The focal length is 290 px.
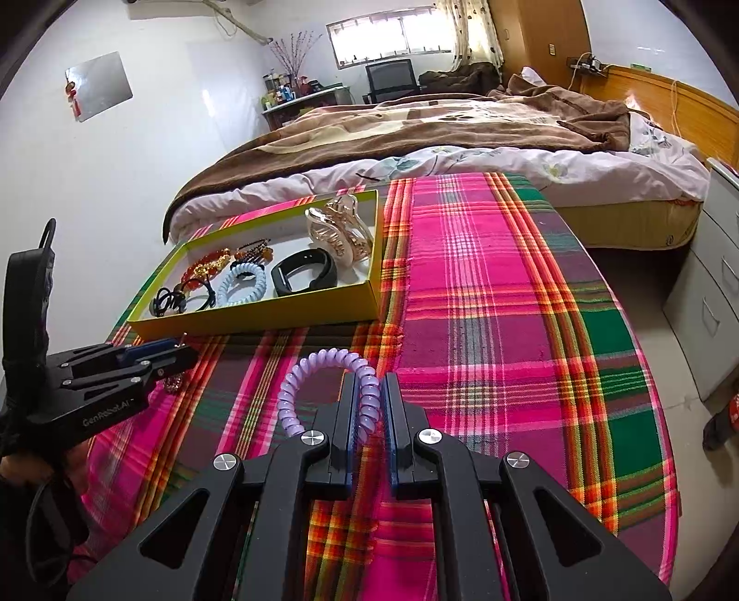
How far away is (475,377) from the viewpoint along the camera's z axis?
149mm

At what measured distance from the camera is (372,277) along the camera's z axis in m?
0.181

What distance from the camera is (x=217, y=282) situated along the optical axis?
28.7 centimetres

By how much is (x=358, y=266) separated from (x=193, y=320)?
0.498 ft

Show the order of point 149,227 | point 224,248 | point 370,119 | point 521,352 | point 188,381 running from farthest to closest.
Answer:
point 149,227
point 370,119
point 224,248
point 188,381
point 521,352

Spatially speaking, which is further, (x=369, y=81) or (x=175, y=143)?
(x=369, y=81)

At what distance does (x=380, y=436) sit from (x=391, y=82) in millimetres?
2820

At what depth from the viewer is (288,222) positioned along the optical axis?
307mm

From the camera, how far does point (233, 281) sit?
10.33 inches

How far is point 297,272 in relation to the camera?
258 mm

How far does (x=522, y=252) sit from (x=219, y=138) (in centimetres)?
220.3

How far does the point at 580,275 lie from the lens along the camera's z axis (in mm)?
177

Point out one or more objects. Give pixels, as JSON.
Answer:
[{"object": "purple spiral hair tie", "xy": [324, 375]}]

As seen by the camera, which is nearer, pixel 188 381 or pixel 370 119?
pixel 188 381

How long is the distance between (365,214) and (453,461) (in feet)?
0.867

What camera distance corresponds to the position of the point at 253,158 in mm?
817

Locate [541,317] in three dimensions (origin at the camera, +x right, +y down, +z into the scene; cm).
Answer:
(11.6, 0.5, 16.3)

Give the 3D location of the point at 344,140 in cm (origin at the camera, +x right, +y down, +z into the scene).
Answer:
(-7.8, -57.8, 84.3)
